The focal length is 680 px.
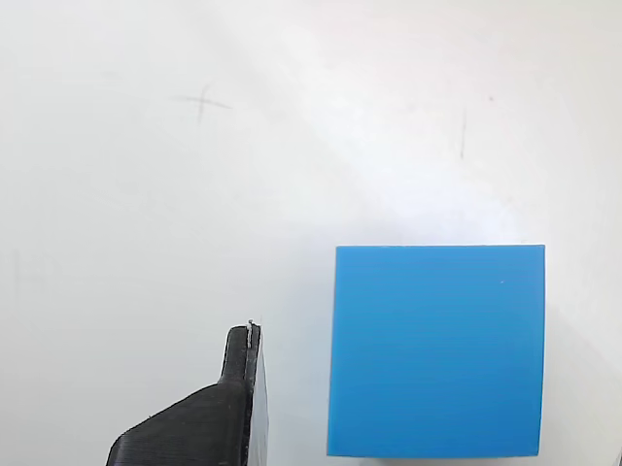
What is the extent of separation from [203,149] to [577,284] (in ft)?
0.456

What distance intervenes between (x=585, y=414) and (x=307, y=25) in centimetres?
17.3

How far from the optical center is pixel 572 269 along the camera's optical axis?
0.210 metres

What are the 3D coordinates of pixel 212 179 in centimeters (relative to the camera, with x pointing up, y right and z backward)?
(2.0, -4.1, -23.3)

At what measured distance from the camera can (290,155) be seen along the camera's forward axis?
9.14 inches

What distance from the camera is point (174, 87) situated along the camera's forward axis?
0.801 feet

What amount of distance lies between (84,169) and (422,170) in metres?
0.127

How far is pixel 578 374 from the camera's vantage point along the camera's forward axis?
0.202 meters

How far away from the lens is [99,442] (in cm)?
21.5

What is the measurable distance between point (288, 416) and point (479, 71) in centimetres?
13.8

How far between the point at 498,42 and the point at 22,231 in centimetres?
19.7

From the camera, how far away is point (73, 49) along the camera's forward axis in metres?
0.257

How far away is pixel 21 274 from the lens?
23.4cm

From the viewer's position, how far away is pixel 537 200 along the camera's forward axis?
21.7 cm

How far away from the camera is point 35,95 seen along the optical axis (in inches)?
9.98

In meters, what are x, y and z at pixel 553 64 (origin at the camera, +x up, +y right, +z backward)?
(0.064, 0.083, -0.229)

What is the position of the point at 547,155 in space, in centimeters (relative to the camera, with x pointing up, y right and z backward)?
(2.8, 7.6, -22.1)

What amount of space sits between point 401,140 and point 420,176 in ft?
0.048
